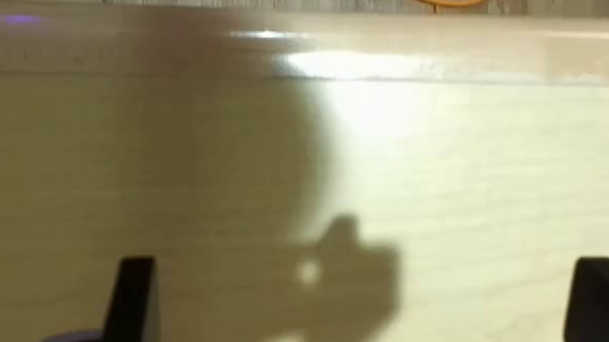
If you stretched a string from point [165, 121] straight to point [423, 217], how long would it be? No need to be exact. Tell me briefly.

Looks like 108 millimetres.

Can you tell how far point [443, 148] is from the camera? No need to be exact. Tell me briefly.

Depth: 303 millimetres.

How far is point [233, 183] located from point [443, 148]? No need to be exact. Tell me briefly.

Straight line: 83 millimetres.

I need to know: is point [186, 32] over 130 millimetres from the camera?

yes

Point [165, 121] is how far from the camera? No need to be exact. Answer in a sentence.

Point [165, 121] sits about 284 millimetres away.

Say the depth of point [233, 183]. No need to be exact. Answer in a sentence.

The camera is 291 millimetres from point [233, 183].

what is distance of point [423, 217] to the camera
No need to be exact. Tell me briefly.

Roughly 305 millimetres from the viewpoint.

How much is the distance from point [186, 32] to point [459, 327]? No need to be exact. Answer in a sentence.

I get 160 millimetres.

